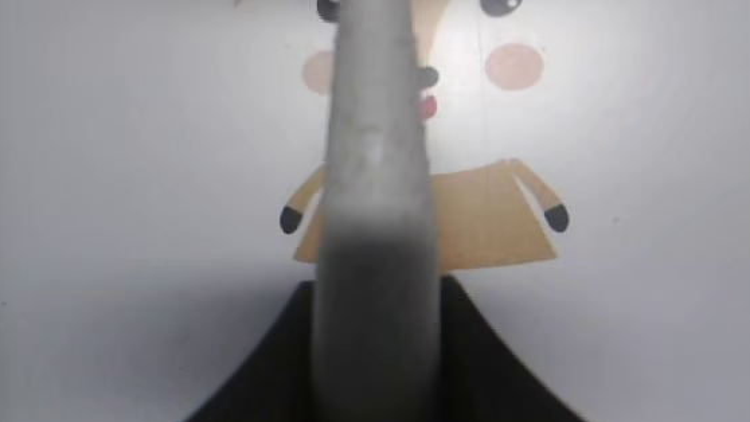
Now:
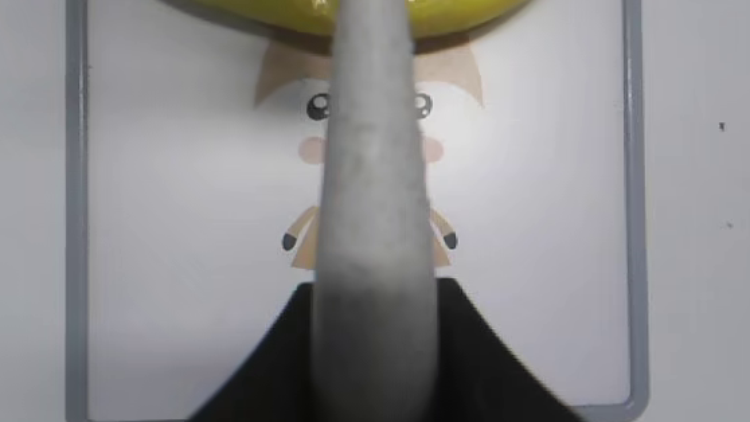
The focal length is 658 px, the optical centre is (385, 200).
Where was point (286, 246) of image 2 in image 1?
[287, 227]
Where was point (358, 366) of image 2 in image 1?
moved
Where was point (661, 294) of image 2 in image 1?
out of view
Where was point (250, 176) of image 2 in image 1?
[229, 115]
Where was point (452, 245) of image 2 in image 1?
[560, 225]
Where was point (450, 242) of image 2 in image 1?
[557, 221]
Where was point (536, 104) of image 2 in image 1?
out of view
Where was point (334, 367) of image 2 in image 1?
on the gripper
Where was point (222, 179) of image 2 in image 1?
[186, 120]
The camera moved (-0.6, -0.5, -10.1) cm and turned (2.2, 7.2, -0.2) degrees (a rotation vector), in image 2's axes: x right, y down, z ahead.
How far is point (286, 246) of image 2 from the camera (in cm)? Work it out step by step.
Same point in image 1: (287, 227)
Lens distortion: small
Corrected for the turn = (287, 227) rotated by (-2.2, -7.2, 0.2) degrees = (200, 253)
Shift in x = 200 − 286 = -86 px
Pixels from centre = 200 − 385 = -185 px
Depth = (focal length × move right − pixels from centre × move ahead) / shift = (658 × (-0.6) − (-185) × (-10.1)) / (-86) = (-394.8 − 1868.5) / (-86) = -2263.3 / (-86) = 26.3 cm
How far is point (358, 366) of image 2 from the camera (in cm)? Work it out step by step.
Same point in image 1: it moved, so can't triangulate
Depth by eye ≈ 9.2 cm
